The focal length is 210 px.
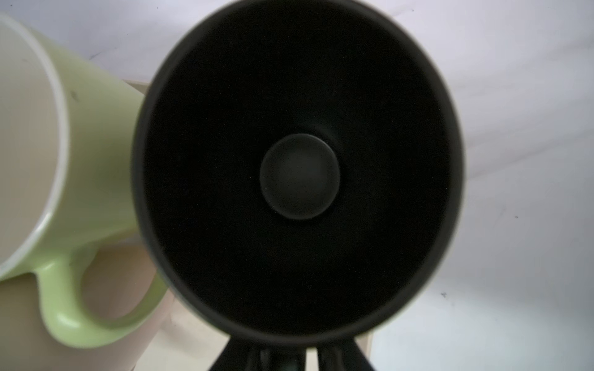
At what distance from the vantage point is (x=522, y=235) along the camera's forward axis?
14.6 centimetres

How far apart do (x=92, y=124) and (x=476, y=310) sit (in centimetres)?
23.3

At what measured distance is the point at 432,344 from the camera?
0.481 feet

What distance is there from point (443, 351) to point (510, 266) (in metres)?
0.07

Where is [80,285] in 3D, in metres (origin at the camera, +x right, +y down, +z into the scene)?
(-0.074, 0.036, 0.073)

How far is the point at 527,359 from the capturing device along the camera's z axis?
0.465 ft

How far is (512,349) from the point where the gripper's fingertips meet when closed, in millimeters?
170

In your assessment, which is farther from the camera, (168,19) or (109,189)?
(168,19)

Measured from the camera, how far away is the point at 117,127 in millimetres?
75

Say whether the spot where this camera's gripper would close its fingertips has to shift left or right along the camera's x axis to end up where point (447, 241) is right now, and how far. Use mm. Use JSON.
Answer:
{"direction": "right", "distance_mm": 39}

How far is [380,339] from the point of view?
0.15 metres

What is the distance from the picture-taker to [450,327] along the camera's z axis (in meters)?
0.15

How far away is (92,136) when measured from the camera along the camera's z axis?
2.60 inches

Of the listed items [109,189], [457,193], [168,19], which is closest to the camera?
[457,193]

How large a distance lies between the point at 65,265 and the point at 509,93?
26.4 cm

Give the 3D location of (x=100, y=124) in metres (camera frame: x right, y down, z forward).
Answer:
(-0.063, -0.017, 0.069)

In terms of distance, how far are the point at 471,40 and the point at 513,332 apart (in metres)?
0.20

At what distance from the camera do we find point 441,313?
5.79 inches

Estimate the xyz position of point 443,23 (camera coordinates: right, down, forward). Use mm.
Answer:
(115, -108, 156)

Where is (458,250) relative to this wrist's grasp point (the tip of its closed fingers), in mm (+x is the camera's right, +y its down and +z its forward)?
(119, -2, 53)

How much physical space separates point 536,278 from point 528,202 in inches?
1.91

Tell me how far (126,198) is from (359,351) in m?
0.10

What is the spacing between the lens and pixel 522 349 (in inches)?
5.60

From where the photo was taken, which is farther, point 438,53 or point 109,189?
point 438,53

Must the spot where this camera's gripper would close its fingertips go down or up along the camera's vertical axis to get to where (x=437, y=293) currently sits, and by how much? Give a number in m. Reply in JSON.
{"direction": "down", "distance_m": 0.026}

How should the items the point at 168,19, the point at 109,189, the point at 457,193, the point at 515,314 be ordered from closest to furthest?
the point at 457,193 < the point at 109,189 < the point at 515,314 < the point at 168,19
